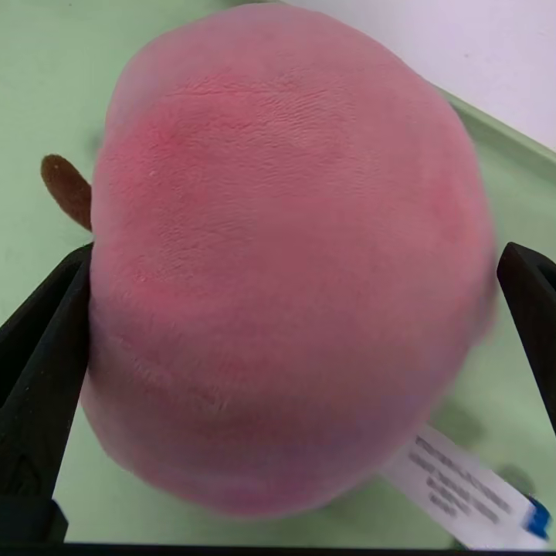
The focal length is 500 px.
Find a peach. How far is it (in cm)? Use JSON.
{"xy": [287, 263], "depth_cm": 9.2}
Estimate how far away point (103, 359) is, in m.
0.097
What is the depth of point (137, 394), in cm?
9.5
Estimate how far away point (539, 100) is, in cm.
17.1
